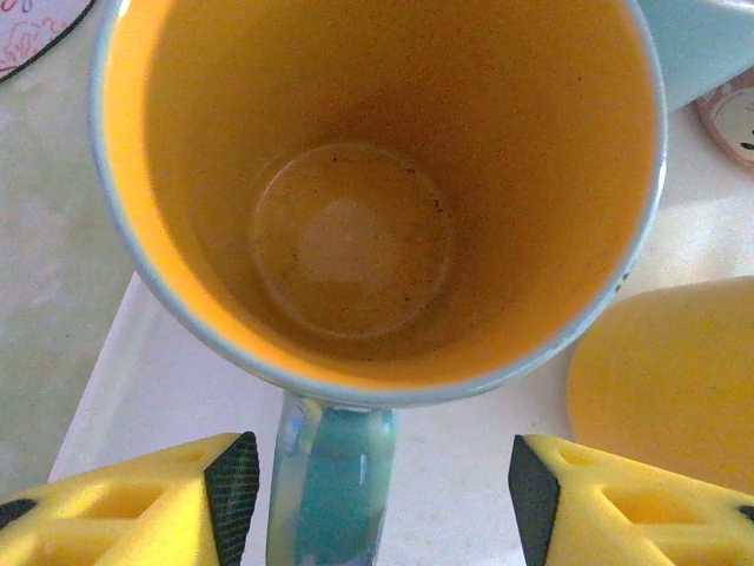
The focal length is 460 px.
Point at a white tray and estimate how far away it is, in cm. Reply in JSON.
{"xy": [160, 392], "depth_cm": 16.6}
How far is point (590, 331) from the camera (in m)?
0.17
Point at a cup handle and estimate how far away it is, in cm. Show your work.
Location: (333, 448)
Endpoints: (273, 477), (386, 495)
Size in the image = √((386 - 273)² + (495 - 477)²) = 114 px
Actual size ≈ 1.9 cm
Depth = focal length · actual size / size in the image = 460 · 1.9 / 114 = 7.7 cm
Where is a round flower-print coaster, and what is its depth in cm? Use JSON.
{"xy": [32, 24], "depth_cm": 17.5}
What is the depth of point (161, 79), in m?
0.07
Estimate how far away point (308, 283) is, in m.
0.17
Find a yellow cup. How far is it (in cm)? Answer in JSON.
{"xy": [385, 199], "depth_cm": 17.5}
